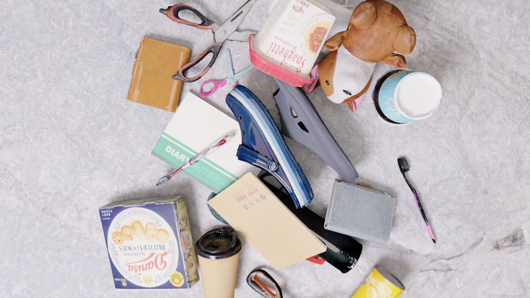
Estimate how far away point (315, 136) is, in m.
0.667
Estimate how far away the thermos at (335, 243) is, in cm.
74.9
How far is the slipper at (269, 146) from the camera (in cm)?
70.3
